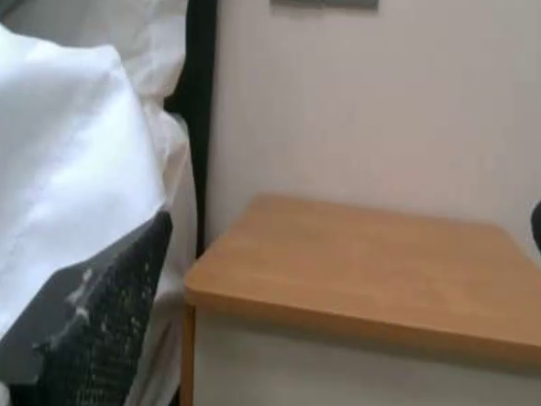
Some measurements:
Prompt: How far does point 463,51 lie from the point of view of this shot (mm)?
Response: 654 mm

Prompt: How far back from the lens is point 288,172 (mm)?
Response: 739 mm

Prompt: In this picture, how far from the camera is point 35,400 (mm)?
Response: 76 mm

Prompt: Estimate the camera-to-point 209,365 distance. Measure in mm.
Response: 458 mm

